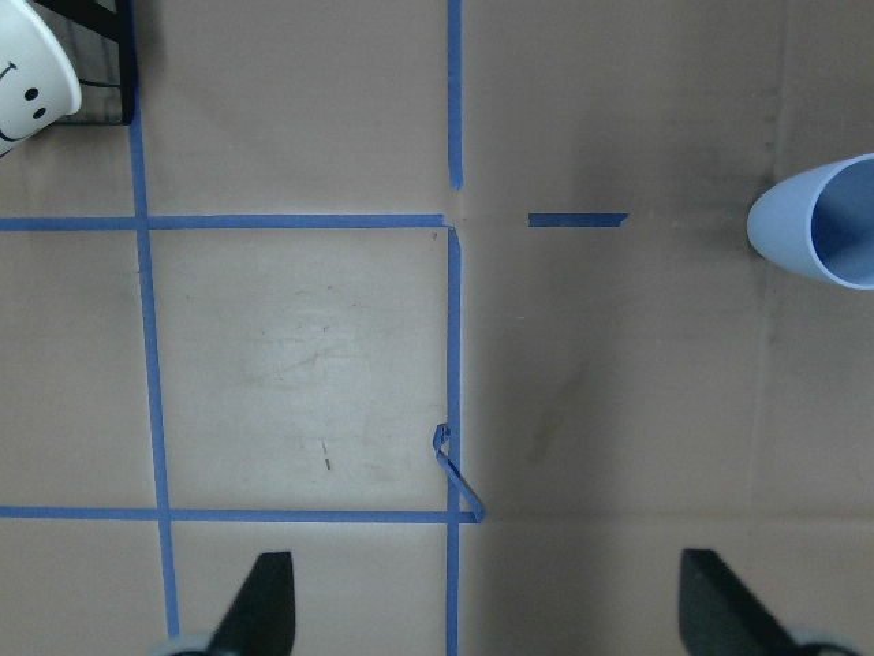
Q1. how should the end effector move to reach the cup at pixel (833, 246), relative to itself
I need it in cm. A rough figure will do.
A1. Right: 26 cm / up: 9 cm / forward: 29 cm

